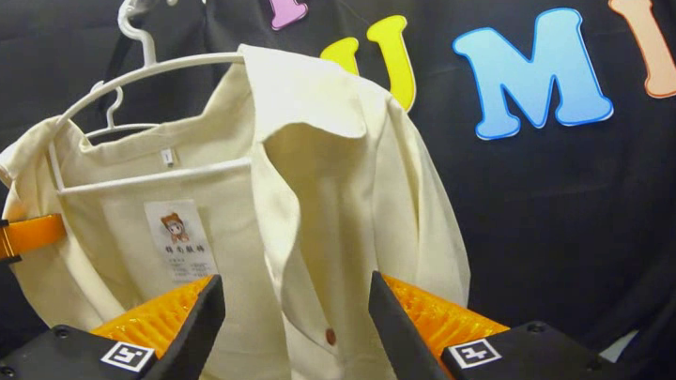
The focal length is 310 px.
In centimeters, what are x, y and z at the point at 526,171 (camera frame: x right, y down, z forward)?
(41.7, -3.0, 56.6)

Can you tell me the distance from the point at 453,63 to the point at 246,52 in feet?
1.894

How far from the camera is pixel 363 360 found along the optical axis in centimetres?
27.4

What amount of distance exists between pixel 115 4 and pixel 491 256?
1849mm

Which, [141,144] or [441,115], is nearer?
[141,144]

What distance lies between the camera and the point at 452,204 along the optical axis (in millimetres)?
681

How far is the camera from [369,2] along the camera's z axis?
2.141 ft

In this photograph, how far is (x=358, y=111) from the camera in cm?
19.1

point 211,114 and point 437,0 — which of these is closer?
point 211,114

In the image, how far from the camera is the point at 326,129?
0.546ft

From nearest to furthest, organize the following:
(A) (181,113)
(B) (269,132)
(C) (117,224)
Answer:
(B) (269,132)
(C) (117,224)
(A) (181,113)

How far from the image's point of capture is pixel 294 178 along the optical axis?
20.1 cm

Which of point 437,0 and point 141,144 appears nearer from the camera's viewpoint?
point 141,144

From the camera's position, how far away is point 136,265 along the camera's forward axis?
25.3 cm

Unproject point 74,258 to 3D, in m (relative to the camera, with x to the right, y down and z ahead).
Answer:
(-0.244, 0.088, 0.197)

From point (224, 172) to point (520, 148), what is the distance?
1.981 feet

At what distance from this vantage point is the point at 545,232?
559 mm

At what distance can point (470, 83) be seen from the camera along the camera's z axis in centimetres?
58.9

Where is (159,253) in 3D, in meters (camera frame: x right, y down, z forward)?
(-0.168, 0.076, 0.247)

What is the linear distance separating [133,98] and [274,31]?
69.6 centimetres

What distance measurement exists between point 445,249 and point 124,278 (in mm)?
321

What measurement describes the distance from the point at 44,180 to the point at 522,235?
830mm

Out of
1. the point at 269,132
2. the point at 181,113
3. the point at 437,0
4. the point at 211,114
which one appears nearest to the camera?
the point at 269,132
